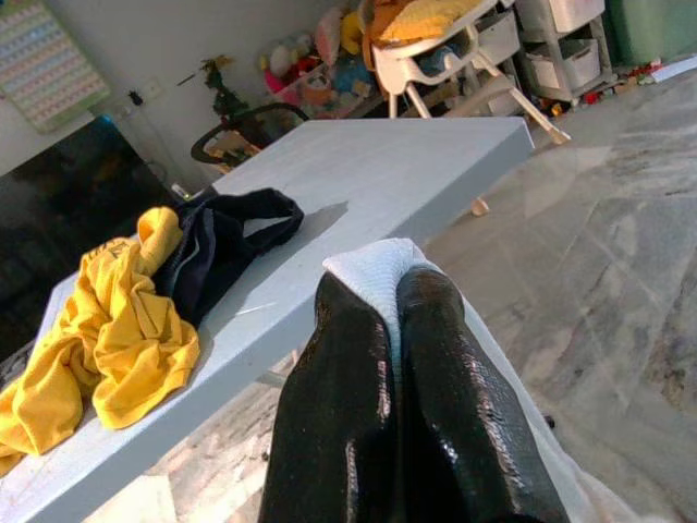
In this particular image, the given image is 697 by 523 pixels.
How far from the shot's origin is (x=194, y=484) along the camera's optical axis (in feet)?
4.376

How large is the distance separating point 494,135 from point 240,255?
14.64 inches

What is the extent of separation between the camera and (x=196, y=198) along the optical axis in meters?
0.737

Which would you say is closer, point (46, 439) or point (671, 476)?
point (46, 439)

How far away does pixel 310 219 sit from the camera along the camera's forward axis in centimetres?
64.4

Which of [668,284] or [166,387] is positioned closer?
[166,387]

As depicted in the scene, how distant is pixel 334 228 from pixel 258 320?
0.538 ft

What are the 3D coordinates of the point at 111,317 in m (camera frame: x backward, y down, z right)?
(-0.525, 0.067, -0.284)

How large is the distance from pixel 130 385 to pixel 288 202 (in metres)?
0.292

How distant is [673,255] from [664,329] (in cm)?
25.5

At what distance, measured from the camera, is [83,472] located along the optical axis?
43.5 cm

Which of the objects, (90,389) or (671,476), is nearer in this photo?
(90,389)

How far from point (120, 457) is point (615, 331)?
3.561 ft

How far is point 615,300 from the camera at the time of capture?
3.748ft

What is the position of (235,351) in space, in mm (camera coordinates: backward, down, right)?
(-471, 96, -122)

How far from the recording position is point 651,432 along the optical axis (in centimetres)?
87.8

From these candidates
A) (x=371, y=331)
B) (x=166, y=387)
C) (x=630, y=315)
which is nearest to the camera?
(x=371, y=331)

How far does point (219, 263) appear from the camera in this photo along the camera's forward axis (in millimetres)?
563

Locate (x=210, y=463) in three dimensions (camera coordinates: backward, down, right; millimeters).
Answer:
(-1363, 626, -430)

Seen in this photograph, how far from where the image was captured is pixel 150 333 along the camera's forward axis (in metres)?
0.500

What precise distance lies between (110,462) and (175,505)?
104.9 cm

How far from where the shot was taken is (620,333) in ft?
3.499

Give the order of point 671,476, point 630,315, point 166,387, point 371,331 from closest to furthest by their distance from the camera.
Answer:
point 371,331, point 166,387, point 671,476, point 630,315
